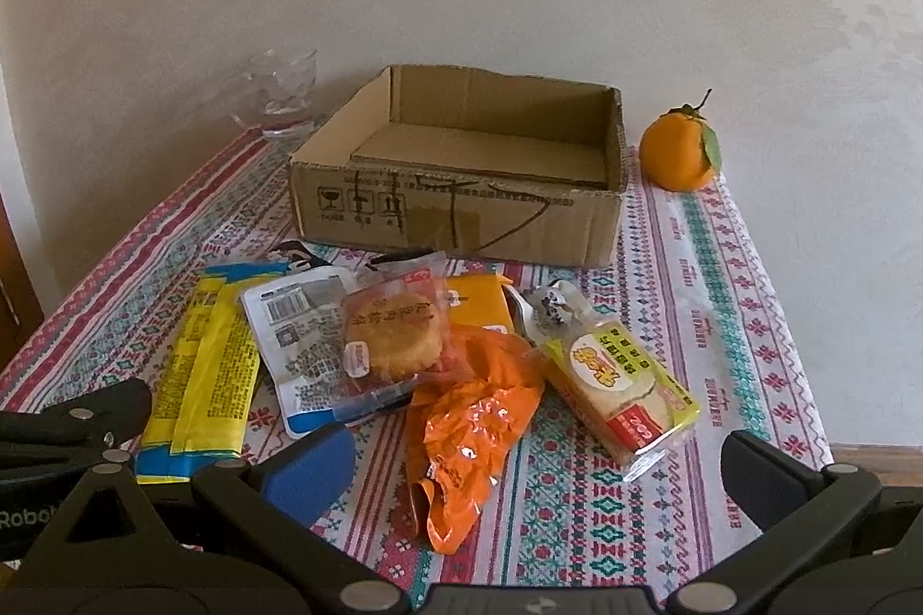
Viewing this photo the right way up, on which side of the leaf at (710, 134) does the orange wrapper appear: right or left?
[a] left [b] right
a
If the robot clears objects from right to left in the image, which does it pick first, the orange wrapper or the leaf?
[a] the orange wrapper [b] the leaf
b
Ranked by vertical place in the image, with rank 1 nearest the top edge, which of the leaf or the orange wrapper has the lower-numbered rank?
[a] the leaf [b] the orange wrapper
a
